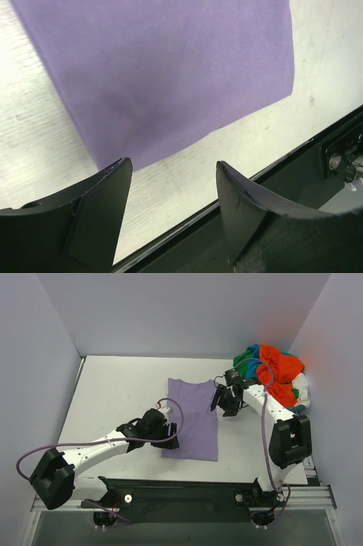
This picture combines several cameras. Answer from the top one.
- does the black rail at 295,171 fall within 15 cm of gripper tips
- No.
